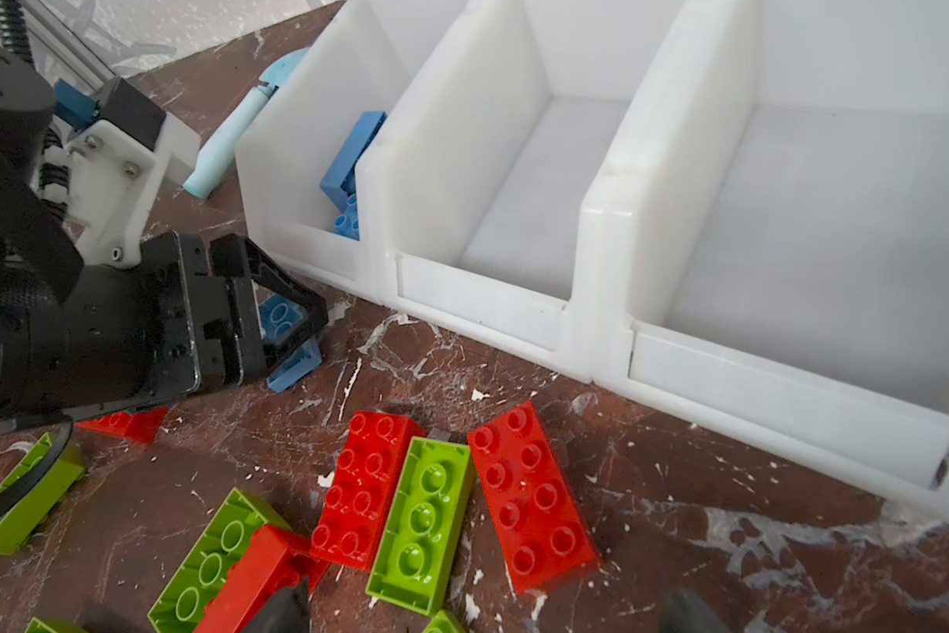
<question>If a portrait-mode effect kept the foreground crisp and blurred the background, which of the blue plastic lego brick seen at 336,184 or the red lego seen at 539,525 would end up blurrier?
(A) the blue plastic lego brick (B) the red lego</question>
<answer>A</answer>
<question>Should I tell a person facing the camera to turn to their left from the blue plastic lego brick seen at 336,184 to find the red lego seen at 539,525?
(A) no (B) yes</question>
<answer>B</answer>
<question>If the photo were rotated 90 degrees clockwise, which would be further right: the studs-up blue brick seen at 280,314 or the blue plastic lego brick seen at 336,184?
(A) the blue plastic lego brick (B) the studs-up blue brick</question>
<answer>A</answer>
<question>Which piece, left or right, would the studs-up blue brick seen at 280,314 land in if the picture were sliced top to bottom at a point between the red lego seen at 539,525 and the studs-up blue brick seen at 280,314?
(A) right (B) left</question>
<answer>B</answer>
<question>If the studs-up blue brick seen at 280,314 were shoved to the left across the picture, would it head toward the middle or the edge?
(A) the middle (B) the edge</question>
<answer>B</answer>
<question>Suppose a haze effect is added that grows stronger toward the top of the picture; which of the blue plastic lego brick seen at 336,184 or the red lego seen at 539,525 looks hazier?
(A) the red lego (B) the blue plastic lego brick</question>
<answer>B</answer>
